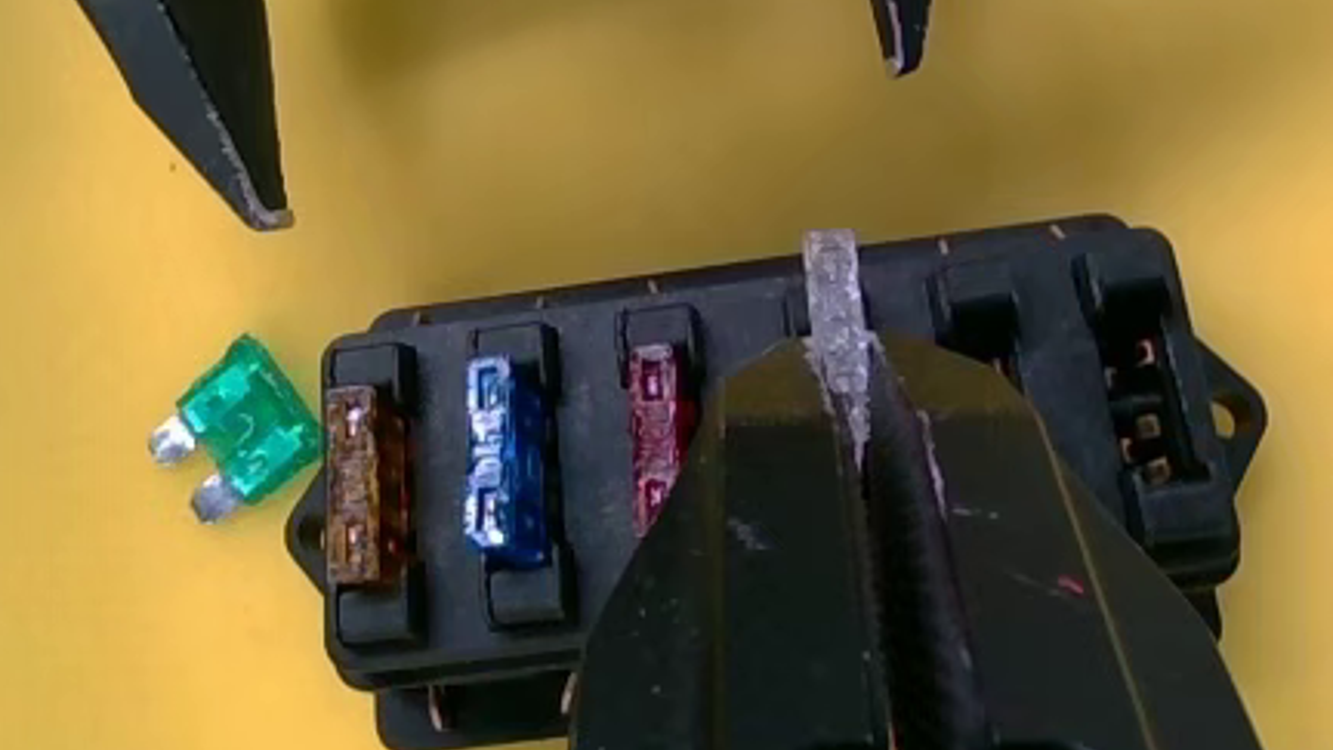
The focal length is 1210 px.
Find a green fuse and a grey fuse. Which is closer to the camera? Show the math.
Green fuse: pixel (239, 421), depth ~ 14.5 cm
Grey fuse: pixel (831, 334), depth ~ 10.3 cm
Compare the depths: 10.3 < 14.5
Closer: grey fuse
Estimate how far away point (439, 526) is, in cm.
11.8
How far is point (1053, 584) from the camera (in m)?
0.066
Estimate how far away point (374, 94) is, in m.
0.160
